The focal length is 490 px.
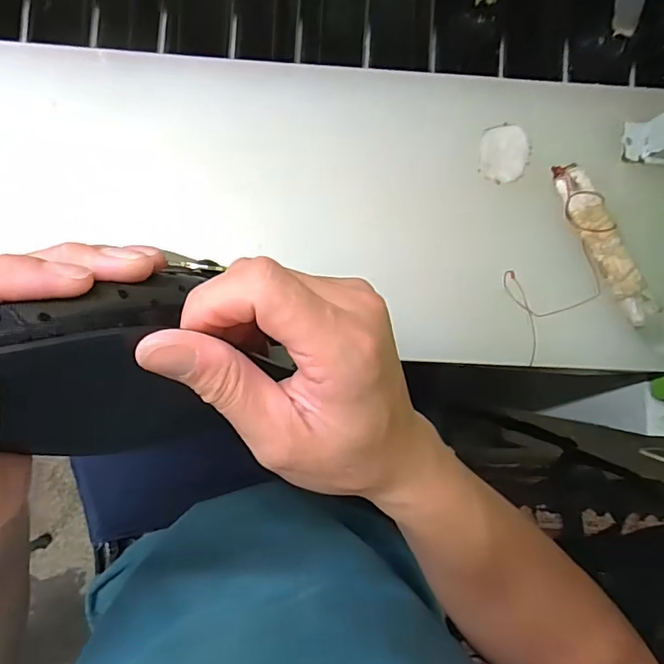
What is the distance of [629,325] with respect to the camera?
1.363 ft

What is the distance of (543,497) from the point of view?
2.195 ft

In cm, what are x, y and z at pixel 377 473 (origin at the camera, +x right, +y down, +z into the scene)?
(1.9, 6.1, 21.9)

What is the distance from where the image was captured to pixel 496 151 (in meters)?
0.42

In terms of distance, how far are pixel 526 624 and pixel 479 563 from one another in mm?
57

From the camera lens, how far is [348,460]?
20.7 centimetres

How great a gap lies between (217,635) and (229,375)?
201mm

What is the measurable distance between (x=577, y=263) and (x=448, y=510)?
0.26m

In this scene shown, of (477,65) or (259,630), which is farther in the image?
(477,65)

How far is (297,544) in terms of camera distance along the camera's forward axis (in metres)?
0.36

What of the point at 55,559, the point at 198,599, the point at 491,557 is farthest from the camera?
the point at 55,559

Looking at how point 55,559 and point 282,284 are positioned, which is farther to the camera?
point 55,559

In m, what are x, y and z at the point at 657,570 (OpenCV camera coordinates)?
(0.365, 0.270, 0.601)

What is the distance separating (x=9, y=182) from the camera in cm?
38.3

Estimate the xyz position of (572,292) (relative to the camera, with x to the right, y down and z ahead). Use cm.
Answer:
(18.9, -3.1, 41.3)

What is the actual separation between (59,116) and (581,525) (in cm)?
71.0

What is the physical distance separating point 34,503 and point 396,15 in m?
1.16

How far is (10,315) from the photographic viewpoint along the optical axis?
150mm

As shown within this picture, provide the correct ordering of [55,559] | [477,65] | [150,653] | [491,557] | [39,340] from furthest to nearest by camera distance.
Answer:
[55,559] > [477,65] > [150,653] > [491,557] > [39,340]

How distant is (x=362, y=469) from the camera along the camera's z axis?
214 mm

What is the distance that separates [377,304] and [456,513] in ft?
0.39

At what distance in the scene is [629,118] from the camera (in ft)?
1.42

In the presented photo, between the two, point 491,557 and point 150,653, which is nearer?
point 491,557
